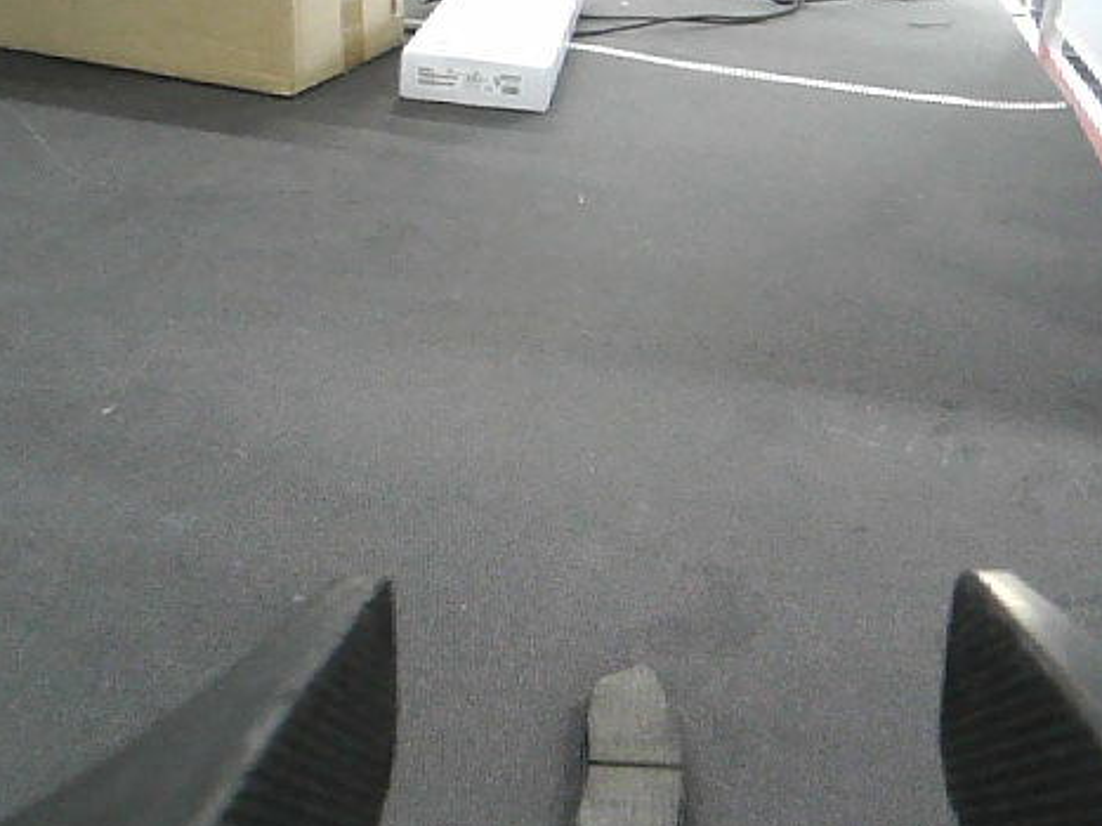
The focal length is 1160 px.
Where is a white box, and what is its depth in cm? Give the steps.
Location: (492, 46)
Edge pixels: (427, 20), (570, 36)
Apparent size = sqrt((570 - 427)^2 + (36 - 20)^2) = 144 px
Real size ≈ 14.4 cm
Depth = focal length * real size / apparent size = 1160 * 14.4 / 144 = 116.0 cm
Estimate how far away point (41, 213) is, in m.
0.783
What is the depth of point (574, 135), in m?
1.063
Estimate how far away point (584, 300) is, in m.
0.755
